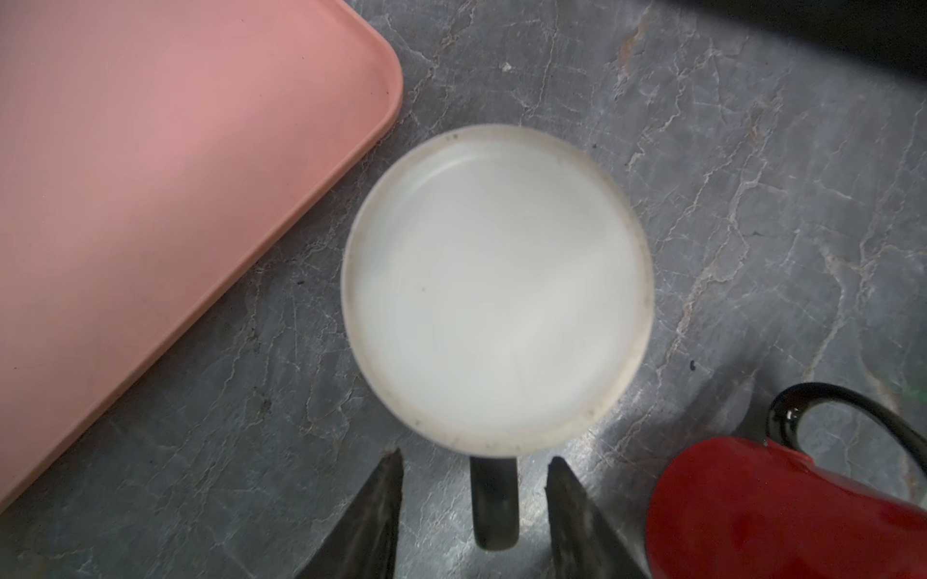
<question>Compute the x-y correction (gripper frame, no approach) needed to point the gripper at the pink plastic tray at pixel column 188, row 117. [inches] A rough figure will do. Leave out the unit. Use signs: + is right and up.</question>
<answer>(-6, 3)</answer>
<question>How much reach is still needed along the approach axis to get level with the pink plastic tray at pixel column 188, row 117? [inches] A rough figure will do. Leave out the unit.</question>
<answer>5</answer>
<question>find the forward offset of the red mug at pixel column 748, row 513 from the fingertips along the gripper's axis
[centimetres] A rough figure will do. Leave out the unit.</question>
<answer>1</answer>
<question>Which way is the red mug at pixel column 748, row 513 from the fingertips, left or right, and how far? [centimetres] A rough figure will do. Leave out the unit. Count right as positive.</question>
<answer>10</answer>
